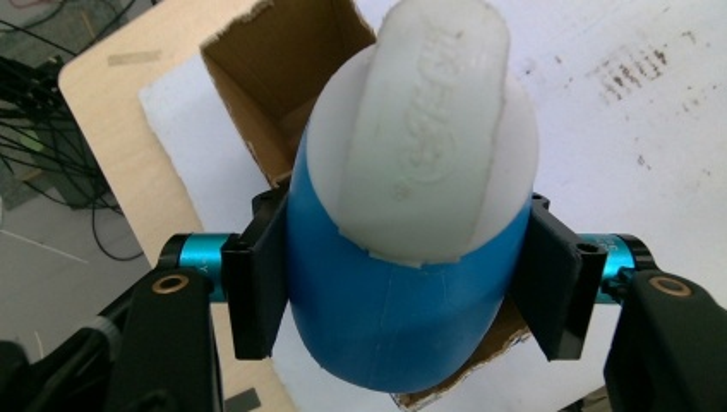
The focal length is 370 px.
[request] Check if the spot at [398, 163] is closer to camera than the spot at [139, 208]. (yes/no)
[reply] yes
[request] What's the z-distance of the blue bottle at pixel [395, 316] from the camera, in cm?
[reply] 8.3
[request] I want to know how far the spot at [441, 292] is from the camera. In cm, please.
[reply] 8.1
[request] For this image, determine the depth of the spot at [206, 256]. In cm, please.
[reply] 8.2
